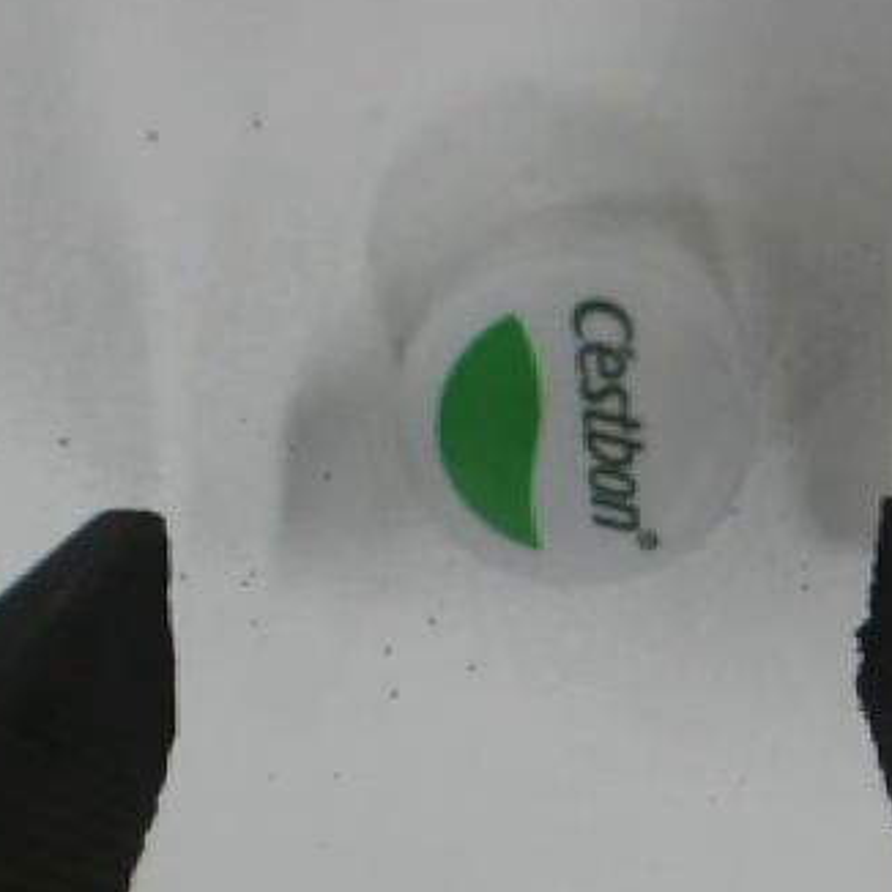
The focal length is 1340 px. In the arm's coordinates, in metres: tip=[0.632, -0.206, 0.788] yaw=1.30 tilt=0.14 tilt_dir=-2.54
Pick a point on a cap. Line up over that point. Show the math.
Cap: at (570, 436)
Going straight down, the gripper lands at: (525, 601)
Offset right in the picture ≈ 0.004 m
Offset up in the picture ≈ 0.023 m
Picture right, in the arm's axes = (cos(yaw), sin(yaw)) = (cos(1.30), sin(1.30)) = (0.267, 0.964)
Picture up, in the arm's axes = (-sin(yaw), cos(yaw)) = (-0.964, 0.267)
Move = offset right · picture right + offset up · picture up = 0.004 · (0.267, 0.964) + 0.023 · (-0.964, 0.267) = (-0.021, 0.010) m
Goal = tip + move = (0.632, -0.206) + (-0.021, 0.010) = (0.611, -0.196) m
Distance to move = √((-0.021)² + 0.010²) = 0.023 m
Lined up before the move (within 0.02 m)? 0.023 ≥ 0.02, so no
